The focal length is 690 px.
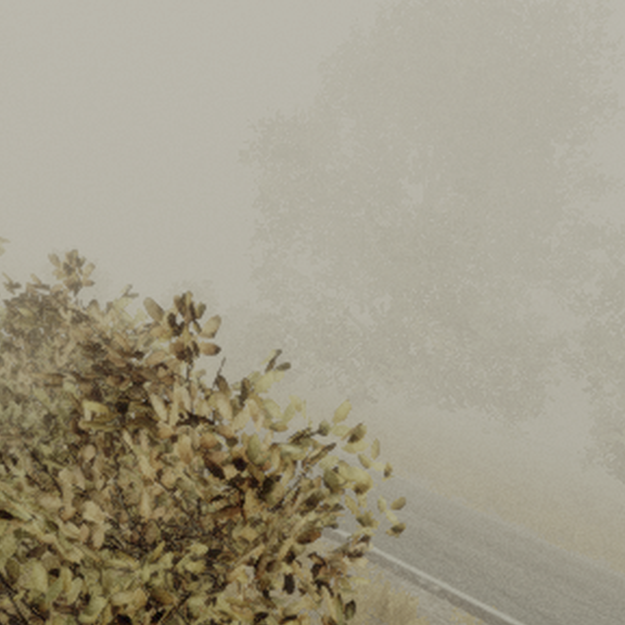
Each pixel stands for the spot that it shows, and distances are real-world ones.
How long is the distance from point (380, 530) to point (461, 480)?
9663 mm

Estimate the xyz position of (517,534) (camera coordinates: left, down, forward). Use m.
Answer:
(-4.38, 4.92, 15.51)

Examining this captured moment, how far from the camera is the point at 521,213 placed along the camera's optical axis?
99.0 ft

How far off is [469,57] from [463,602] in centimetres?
1981

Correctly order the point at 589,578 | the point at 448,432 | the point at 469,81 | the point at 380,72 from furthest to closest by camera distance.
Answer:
the point at 448,432, the point at 380,72, the point at 469,81, the point at 589,578

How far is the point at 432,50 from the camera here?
2752cm

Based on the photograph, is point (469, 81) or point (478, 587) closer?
point (478, 587)

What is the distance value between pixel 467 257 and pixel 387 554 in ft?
59.0

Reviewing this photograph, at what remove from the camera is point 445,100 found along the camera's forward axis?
1090 inches

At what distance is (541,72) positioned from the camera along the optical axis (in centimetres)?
2544

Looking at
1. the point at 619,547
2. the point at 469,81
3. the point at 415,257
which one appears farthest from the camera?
the point at 469,81

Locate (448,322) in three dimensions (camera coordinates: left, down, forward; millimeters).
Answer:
(-4391, 443, 24219)

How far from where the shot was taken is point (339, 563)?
12.4 feet

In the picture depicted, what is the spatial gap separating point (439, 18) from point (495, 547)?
1969 centimetres

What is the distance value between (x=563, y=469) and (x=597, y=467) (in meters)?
9.95

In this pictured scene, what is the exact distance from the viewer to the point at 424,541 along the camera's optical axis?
1174 cm

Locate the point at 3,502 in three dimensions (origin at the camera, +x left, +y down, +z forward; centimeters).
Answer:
(143, 88, 298)

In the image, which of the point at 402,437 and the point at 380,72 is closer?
the point at 402,437

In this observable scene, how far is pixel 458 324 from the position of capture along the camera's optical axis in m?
24.1

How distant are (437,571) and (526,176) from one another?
23.1m

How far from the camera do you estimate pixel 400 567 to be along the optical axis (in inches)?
399

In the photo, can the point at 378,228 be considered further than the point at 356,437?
Yes

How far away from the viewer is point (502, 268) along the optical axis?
3197cm
